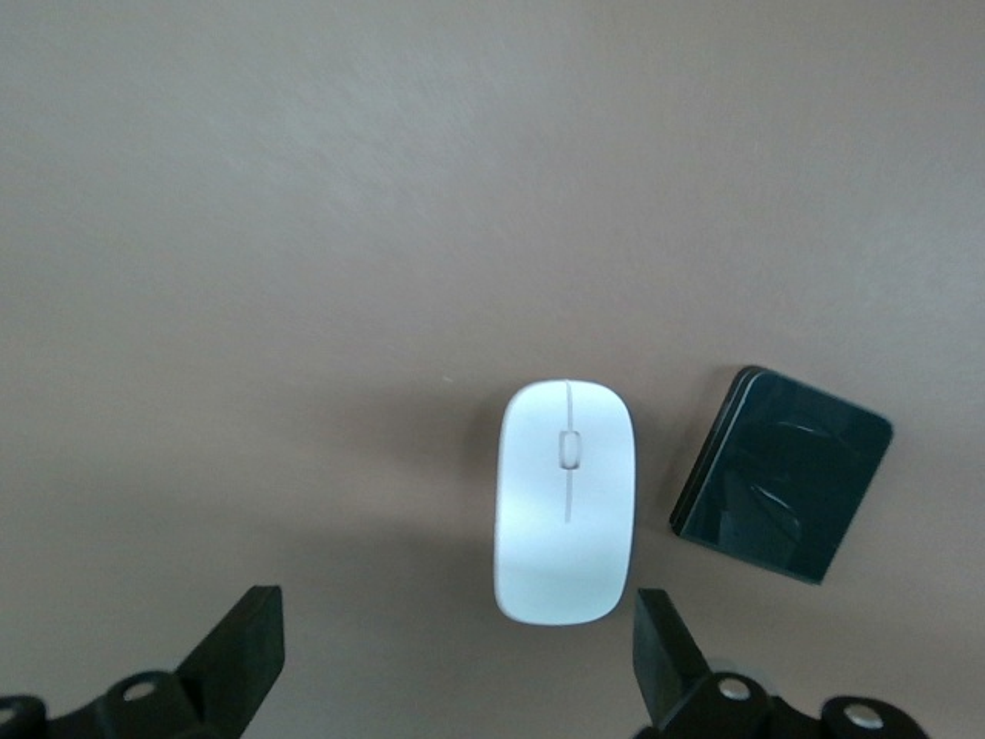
1. What horizontal direction, left or right, takes the phone to the mouse in this picture?
Left
2. do the fingertips overshoot the mouse when the gripper goes 200 mm forward? (Y/N)
Y
